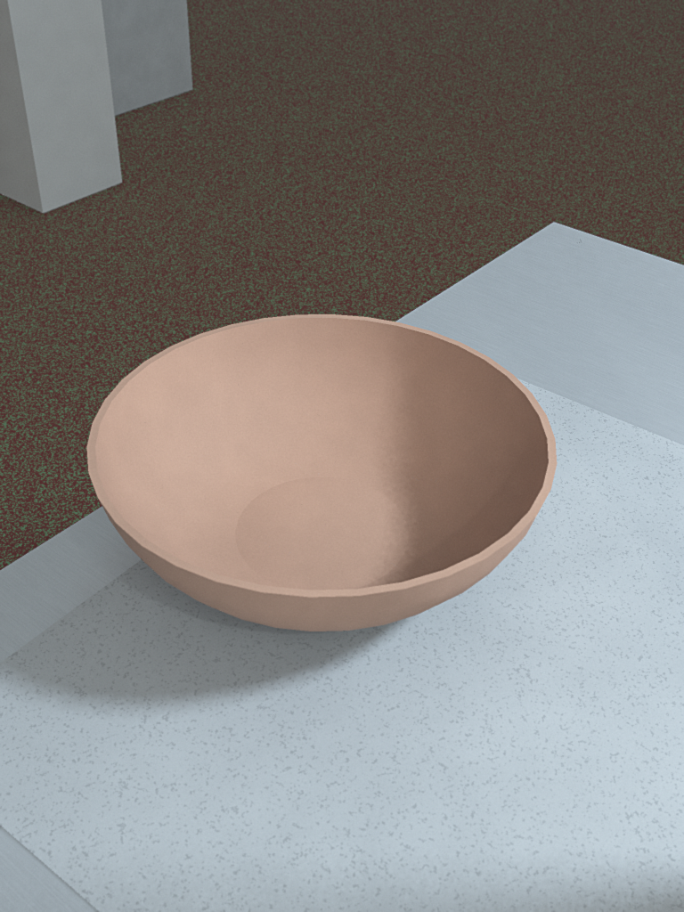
Distance of the bowl at x=321, y=468 from the lens? (Unit: cm) Leave out the unit.
45.1
How far back from the lens is the spot at x=195, y=408? (Unit: cm) Leave out the unit.
44.2
Is the spot at x=534, y=293 farther from the camera than the spot at x=259, y=305?
Nope
Which of these is closer to the viewer: the spot at x=647, y=153 or the spot at x=176, y=335?
spot at x=176, y=335
